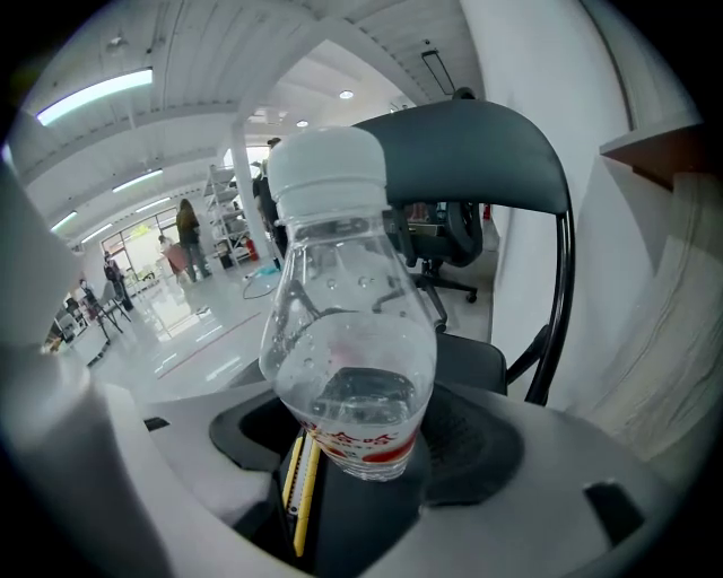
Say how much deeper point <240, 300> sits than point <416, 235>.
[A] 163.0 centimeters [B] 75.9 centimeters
B
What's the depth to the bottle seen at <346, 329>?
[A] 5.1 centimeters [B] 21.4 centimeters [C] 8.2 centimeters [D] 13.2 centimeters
A
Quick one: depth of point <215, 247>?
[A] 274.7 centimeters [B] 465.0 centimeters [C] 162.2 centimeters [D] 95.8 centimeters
A
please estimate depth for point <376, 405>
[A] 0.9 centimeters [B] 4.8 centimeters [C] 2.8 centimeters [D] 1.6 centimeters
B
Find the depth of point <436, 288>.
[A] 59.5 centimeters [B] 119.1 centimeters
B
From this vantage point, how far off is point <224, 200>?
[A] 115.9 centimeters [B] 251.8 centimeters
B
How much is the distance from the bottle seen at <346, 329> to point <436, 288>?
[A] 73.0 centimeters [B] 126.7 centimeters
B
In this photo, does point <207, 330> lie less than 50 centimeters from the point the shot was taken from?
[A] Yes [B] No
B
